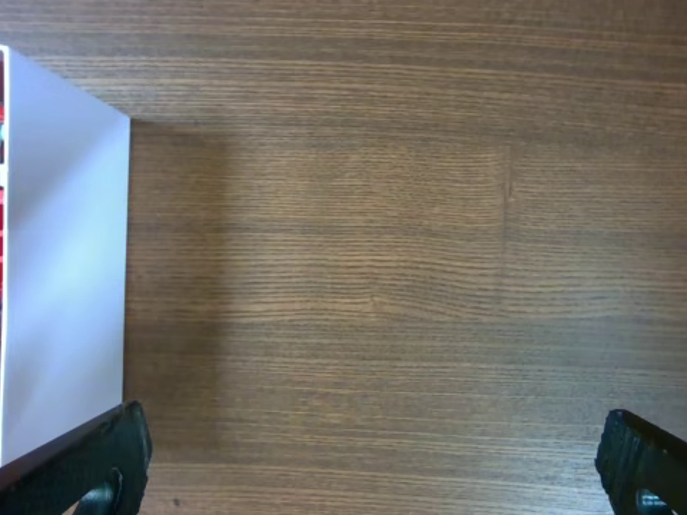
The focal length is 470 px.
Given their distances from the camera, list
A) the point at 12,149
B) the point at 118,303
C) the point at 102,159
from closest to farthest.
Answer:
the point at 12,149, the point at 102,159, the point at 118,303

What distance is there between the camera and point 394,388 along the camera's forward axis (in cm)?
26.8

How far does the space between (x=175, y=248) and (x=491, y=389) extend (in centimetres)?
20.0

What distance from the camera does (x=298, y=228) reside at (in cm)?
27.0

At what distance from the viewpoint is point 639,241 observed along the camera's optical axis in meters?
0.261

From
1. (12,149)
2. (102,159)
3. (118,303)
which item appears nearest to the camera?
(12,149)

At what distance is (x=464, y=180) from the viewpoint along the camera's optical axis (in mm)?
266

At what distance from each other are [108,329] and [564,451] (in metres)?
0.265

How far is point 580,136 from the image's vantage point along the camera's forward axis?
0.860 ft

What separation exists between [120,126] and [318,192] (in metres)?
0.112

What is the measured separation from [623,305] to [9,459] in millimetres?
304

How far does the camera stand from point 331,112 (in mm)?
269

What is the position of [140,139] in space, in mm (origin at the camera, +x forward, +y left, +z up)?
(274, 115, 68)

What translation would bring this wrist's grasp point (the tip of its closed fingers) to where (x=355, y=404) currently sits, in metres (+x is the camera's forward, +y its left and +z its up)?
(0.175, 0.000, -0.050)

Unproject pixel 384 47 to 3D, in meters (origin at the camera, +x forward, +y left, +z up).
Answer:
(0.268, -0.024, 0.122)

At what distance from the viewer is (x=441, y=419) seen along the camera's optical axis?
267mm

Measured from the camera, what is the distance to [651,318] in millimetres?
260

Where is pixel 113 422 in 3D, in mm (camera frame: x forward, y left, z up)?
(87, 41, -30)

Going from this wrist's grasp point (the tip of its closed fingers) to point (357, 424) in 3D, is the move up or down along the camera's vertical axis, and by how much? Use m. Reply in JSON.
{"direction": "down", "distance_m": 0.062}

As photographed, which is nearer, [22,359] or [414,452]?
[22,359]

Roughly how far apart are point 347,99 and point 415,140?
0.046 metres

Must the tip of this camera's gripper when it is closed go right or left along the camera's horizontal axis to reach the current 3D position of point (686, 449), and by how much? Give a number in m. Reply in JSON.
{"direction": "right", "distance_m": 0.046}

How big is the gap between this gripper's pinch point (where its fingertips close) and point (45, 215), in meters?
0.175

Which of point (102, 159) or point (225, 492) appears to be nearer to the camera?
point (102, 159)

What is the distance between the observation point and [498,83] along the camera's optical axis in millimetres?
264

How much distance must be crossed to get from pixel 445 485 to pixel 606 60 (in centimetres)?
26.8

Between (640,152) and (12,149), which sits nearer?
(12,149)
